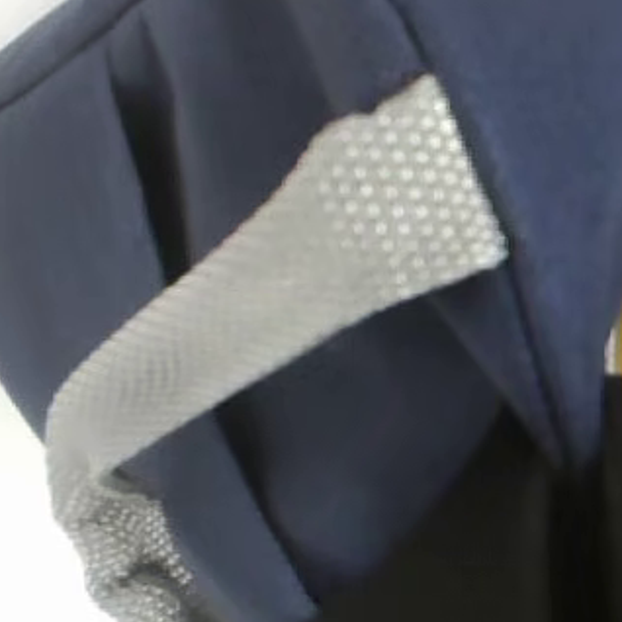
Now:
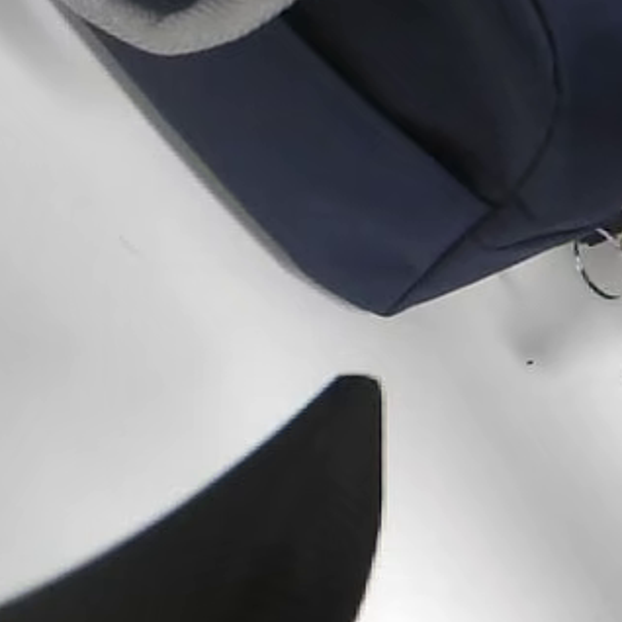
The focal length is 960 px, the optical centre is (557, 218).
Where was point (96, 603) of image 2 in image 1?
on the gripper
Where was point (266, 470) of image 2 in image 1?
on the gripper
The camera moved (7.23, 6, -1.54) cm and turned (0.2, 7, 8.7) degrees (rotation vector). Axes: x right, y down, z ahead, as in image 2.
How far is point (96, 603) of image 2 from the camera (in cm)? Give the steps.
In image 1: it moves with the camera, so can't triangulate
Estimated depth ≈ 6.8 cm
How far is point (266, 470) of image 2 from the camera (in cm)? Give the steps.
In image 1: it moves with the camera, so can't triangulate
Estimated depth ≈ 9.0 cm
